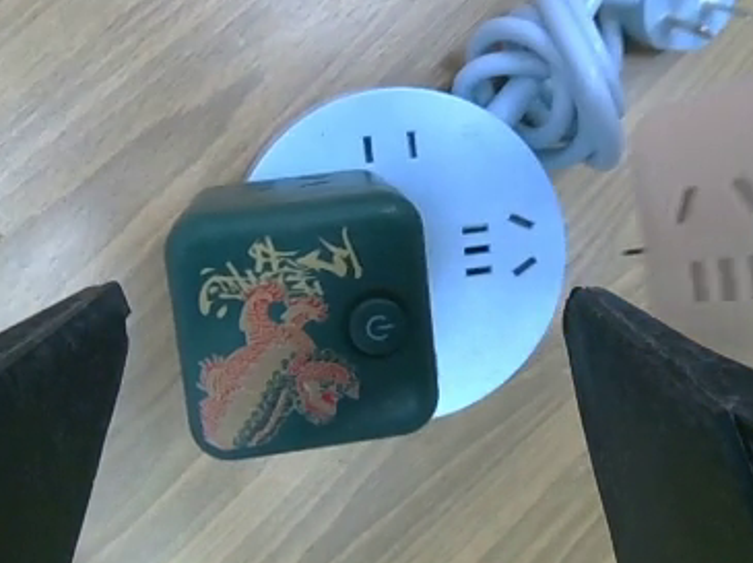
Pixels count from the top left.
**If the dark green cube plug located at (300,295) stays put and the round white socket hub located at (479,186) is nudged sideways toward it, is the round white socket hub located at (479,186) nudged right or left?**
left

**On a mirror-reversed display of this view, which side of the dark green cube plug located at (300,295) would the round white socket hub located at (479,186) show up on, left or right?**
left

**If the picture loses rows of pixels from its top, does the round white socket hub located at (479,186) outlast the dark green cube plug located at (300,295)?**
no

